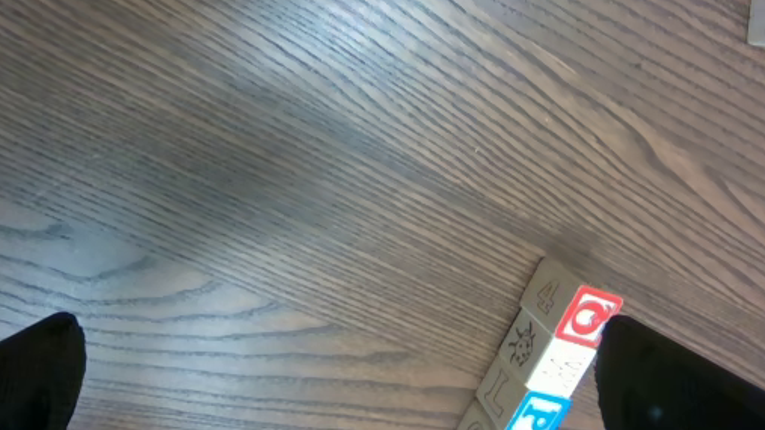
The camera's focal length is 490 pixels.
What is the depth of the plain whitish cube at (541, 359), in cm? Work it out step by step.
True span ≈ 3.0 cm
Opposite edges: (526, 387), (555, 337)
Span in pixels = √((555 − 526)² + (387 − 337)²) = 58 px
Distance = focal length × true span / span in pixels = 490 × 3.0 / 58 = 25.3 cm
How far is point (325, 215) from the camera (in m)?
0.227
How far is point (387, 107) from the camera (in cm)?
21.8
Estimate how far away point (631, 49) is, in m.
0.236
